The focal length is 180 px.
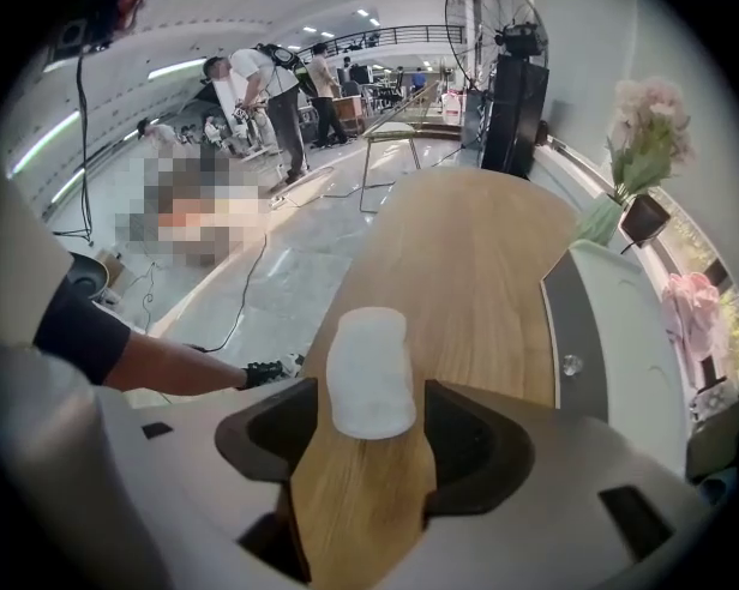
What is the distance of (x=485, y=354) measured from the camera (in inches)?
6.18

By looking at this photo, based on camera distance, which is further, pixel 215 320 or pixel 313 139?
pixel 313 139

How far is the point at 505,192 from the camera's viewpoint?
33.1cm

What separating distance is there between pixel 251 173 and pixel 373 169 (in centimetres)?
125.6

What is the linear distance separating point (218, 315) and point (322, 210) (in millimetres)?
997

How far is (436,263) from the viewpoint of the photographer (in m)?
0.230

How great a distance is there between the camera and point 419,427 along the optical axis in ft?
0.431

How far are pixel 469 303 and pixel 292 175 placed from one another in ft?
7.756

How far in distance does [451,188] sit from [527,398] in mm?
411

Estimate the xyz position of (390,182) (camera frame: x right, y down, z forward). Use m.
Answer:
(0.177, -0.963, 1.392)

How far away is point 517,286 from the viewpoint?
0.631ft

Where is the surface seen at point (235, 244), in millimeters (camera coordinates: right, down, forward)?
(-1025, -385, 1177)

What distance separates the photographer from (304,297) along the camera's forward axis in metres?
0.837

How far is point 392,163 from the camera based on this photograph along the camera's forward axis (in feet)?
5.516

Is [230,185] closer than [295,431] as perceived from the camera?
No

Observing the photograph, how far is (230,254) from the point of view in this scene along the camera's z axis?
45.63 inches

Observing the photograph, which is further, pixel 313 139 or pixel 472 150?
pixel 313 139

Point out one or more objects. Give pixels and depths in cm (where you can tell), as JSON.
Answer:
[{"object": "wooden table", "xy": [470, 264], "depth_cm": 22.2}, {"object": "cotton swab container", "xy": [370, 372]}]
